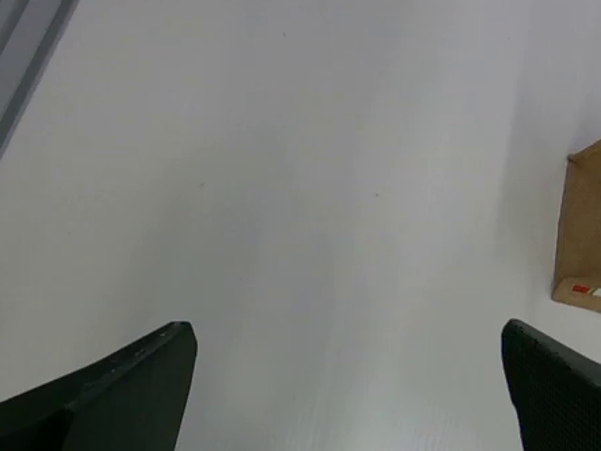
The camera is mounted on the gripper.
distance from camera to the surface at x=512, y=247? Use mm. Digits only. 434
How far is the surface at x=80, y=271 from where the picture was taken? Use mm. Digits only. 377
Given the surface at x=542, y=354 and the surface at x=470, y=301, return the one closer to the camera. surface at x=542, y=354
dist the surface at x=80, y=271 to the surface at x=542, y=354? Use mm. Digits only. 336
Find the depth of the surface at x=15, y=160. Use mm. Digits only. 395
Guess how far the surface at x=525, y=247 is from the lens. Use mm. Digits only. 436
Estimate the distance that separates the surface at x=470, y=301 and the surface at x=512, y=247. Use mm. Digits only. 63
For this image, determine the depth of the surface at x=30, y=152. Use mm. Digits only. 398
